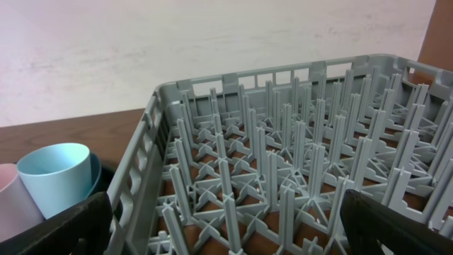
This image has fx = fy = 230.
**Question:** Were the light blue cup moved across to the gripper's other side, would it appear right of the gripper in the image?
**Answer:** Yes

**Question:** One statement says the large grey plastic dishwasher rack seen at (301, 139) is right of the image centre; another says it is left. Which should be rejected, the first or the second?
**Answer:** The second

